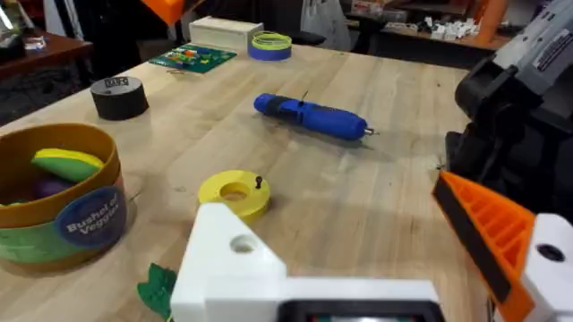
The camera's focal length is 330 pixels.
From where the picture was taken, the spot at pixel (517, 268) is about 137 millimeters away.
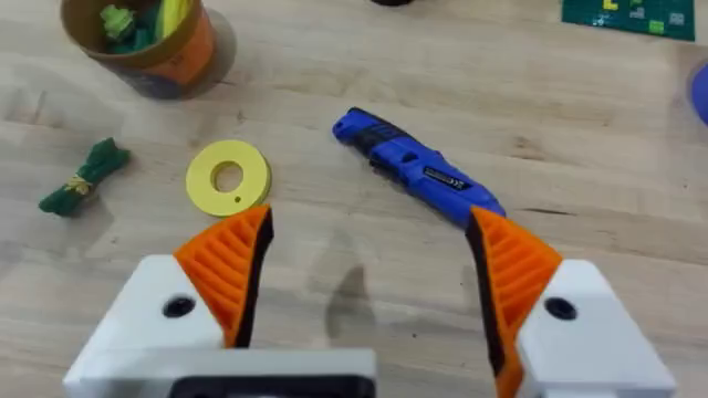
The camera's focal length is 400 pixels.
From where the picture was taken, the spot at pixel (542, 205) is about 446 millimeters away.
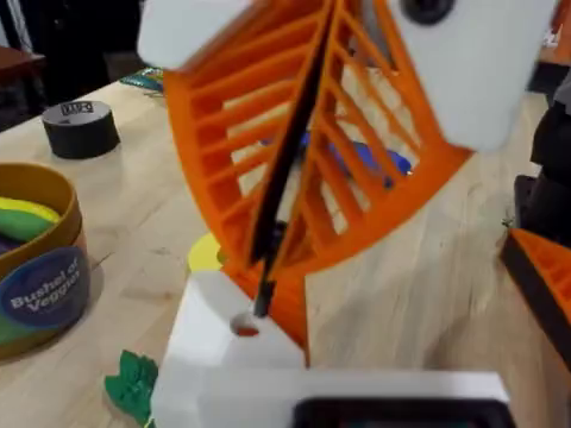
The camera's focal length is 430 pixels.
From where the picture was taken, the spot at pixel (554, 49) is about 1613 millimeters away.
